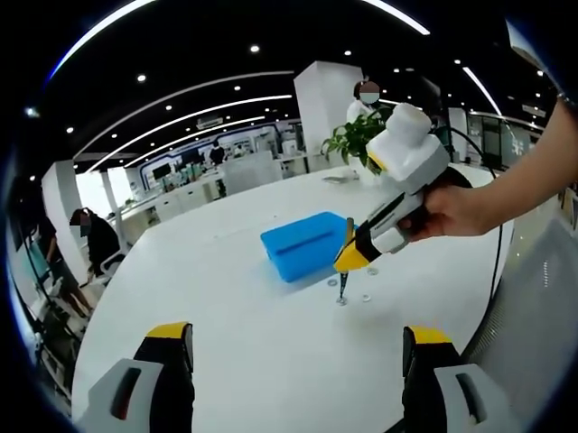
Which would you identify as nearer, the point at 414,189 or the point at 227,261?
the point at 414,189

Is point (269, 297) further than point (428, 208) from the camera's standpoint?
Yes

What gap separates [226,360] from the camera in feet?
0.657

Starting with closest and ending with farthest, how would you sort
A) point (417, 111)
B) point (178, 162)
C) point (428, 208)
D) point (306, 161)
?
point (417, 111) < point (428, 208) < point (306, 161) < point (178, 162)

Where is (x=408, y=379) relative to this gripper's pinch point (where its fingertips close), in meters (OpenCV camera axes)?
(0.044, 0.005, -0.061)

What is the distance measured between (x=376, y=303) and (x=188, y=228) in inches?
28.87

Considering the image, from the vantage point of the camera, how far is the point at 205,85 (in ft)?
7.643

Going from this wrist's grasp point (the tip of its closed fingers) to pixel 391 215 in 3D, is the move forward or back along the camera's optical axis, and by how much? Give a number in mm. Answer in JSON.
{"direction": "forward", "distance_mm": 63}

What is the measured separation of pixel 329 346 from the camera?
0.204 metres

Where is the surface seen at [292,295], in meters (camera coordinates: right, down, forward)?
(-0.012, 0.099, 0.298)

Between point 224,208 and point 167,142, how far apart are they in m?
5.301

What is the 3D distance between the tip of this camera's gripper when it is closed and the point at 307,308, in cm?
16.2

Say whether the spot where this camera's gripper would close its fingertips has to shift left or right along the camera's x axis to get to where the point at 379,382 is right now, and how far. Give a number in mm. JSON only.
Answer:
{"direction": "right", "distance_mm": 83}

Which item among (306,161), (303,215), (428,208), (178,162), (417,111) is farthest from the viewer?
(178,162)

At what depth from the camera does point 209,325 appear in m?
0.259

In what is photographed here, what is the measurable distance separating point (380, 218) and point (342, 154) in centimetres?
64.5

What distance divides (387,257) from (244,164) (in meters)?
1.730

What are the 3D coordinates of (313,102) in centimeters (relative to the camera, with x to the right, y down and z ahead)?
(26.0, -237.2, 282.6)

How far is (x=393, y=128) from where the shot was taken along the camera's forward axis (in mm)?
138

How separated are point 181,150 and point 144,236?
4.963m

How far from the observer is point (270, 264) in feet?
1.267

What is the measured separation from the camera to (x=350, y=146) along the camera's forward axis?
68.0 centimetres

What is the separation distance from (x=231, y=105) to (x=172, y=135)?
2.022 m

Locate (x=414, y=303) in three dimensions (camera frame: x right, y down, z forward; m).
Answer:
(0.167, 0.101, 0.228)

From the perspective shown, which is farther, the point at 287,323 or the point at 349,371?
the point at 287,323

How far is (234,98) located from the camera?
3517mm

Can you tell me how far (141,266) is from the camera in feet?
1.548
